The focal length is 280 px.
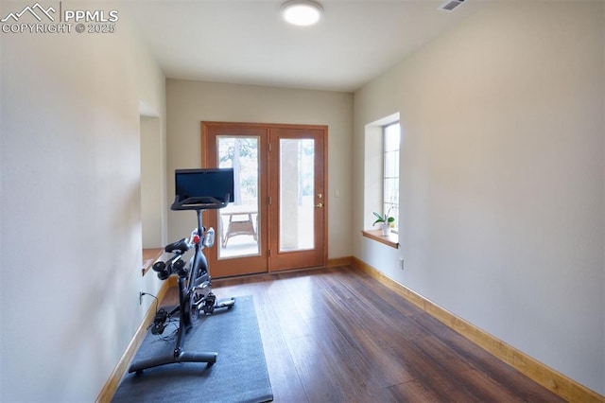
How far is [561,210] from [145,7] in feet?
10.4

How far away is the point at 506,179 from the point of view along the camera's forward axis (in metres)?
2.03

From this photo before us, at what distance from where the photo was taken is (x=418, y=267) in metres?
2.96

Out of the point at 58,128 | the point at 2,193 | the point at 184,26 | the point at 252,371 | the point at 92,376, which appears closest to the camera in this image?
the point at 2,193

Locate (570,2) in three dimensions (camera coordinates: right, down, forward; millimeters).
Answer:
(1565, -1162, 1650)

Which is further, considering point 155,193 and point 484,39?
point 155,193

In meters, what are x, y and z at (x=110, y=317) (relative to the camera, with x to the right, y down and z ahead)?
(-1.22, 0.73, 1.79)

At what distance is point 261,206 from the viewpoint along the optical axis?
3928mm

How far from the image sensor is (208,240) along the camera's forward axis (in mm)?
2484

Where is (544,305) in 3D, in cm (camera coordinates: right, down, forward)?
(156, 67, 182)

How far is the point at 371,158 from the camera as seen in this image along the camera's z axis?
3977 millimetres

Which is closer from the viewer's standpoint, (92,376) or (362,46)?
(92,376)

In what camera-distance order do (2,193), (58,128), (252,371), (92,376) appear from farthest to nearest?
(252,371)
(92,376)
(58,128)
(2,193)

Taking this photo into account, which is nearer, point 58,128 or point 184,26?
point 58,128

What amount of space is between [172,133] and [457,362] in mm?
3735

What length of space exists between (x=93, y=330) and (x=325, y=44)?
2.85 m

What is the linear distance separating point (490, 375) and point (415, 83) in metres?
2.59

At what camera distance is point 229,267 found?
3.87 metres

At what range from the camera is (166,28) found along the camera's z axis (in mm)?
2412

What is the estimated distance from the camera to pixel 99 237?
64.4 inches

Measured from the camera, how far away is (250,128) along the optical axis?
3.82 m

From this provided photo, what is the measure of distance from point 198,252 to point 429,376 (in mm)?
1966

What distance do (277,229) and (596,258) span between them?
3165mm
